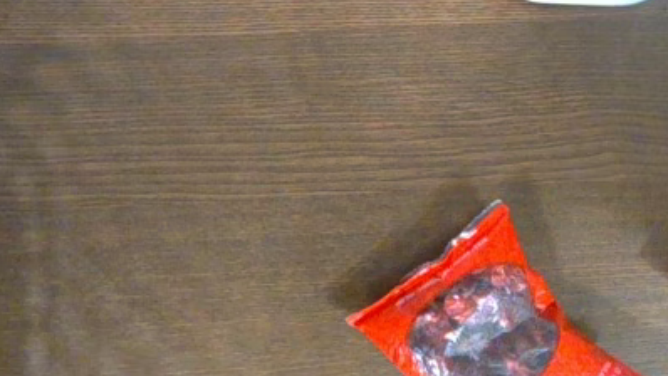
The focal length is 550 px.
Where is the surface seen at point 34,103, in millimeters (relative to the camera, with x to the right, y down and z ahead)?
(-186, -52, 369)

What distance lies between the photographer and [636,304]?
319 millimetres

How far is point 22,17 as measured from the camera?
37.8cm

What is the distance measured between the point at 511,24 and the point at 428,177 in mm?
115

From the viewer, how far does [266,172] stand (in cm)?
35.1

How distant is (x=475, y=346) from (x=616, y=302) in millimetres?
104

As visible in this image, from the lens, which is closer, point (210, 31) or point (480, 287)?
point (480, 287)

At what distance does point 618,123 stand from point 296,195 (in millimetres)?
213

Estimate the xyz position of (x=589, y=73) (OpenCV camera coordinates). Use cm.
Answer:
(16.8, -7.6, 34.3)

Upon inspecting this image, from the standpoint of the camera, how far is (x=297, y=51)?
36.1 cm

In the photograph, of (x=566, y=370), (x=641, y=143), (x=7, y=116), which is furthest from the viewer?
(x=7, y=116)

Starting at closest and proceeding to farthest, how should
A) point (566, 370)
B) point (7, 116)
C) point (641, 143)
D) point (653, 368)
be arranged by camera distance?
1. point (566, 370)
2. point (653, 368)
3. point (641, 143)
4. point (7, 116)

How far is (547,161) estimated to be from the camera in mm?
337

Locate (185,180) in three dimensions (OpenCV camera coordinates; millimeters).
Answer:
(-91, -4, 354)

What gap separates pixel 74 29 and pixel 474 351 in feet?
1.045

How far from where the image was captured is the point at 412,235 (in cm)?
33.8

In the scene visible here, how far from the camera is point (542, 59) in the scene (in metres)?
0.347

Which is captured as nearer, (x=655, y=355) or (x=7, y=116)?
(x=655, y=355)

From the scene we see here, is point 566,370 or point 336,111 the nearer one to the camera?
point 566,370

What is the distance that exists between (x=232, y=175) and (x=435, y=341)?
0.161 m

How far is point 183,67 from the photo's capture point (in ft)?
1.198

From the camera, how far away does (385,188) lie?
1.126 feet

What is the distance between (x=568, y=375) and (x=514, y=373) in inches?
1.18
